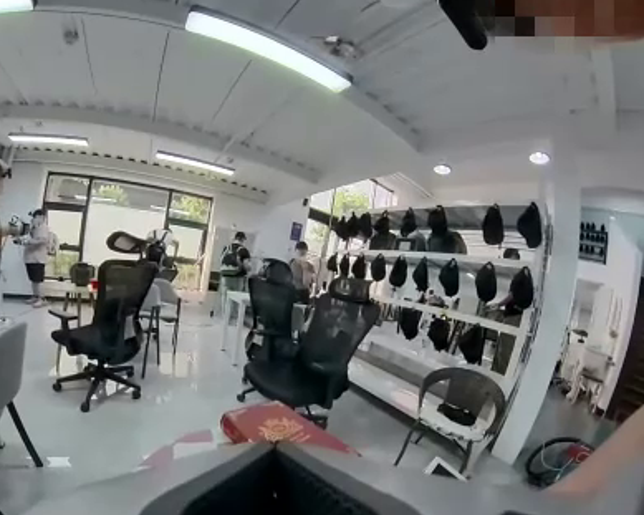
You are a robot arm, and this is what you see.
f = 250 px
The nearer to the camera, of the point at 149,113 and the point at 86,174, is the point at 149,113.
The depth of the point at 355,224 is 9.0 ft.
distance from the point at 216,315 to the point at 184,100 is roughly 11.7 ft
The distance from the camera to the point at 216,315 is 14.5 ft.
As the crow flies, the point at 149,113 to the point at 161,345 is 9.7 ft.
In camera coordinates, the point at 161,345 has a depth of 7.9 ft.
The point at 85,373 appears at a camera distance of 3.7 ft.
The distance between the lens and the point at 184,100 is 8.2 ft.
